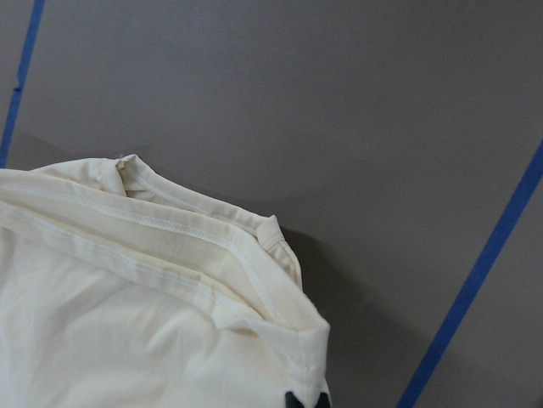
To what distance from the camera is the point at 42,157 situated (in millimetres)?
338

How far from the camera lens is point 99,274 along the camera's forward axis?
302 mm

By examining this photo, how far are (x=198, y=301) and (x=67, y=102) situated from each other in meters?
0.199

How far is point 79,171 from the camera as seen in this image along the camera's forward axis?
1.026 ft

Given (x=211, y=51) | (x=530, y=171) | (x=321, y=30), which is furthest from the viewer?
(x=211, y=51)

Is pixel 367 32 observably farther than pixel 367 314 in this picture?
No

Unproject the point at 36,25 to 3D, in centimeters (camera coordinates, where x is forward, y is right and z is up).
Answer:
(32.7, -19.7, 14.8)

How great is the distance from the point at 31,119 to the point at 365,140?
11.08 inches

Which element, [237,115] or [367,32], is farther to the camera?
[237,115]

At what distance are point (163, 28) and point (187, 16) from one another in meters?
0.021

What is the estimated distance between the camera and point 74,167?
1.033ft

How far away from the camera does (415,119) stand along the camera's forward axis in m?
0.259

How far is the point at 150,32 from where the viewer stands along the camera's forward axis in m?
0.301

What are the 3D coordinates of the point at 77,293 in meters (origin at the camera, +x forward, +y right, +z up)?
(0.304, -0.151, -0.070)

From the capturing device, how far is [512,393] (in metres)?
0.258

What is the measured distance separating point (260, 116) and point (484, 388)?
0.796 ft

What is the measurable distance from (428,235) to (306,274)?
0.089 metres

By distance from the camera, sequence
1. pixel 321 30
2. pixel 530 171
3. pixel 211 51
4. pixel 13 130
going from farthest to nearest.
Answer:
pixel 13 130 → pixel 211 51 → pixel 321 30 → pixel 530 171

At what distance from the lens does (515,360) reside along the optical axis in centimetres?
25.7

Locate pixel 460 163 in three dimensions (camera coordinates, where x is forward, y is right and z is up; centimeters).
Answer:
(25.4, 12.2, 2.5)

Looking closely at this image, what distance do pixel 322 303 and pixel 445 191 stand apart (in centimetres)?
11.5

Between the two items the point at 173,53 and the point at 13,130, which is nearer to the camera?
the point at 173,53

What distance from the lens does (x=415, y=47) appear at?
25.4 centimetres
